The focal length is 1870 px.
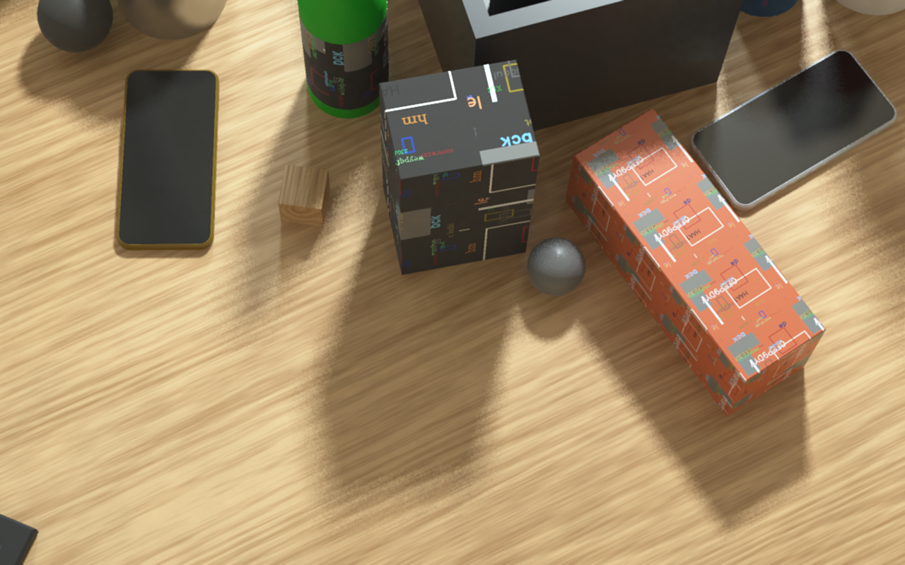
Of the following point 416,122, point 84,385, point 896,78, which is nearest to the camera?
point 416,122

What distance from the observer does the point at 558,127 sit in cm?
141.8

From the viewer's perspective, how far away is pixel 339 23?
128.8 cm

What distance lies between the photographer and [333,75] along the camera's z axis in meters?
1.354

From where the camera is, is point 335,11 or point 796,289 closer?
point 335,11

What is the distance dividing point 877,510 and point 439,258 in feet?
1.178

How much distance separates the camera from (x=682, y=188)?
4.311 ft

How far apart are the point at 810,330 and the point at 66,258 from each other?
539 mm

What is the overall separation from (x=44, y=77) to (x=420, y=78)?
13.51 inches

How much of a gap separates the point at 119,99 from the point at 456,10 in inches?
11.34

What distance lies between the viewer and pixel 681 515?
130.8 cm

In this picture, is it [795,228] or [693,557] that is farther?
[795,228]

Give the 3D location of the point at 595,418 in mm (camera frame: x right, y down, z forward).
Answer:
(102, 97, 1333)

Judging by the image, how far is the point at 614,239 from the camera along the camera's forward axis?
1342 millimetres

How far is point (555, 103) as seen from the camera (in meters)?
1.383

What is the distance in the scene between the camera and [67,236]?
4.519 feet

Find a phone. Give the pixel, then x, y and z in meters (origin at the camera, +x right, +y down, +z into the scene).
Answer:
(168, 159), at (-0.212, -0.092, 1.393)

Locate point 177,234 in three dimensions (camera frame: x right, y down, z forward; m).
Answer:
(-0.202, -0.035, 1.371)
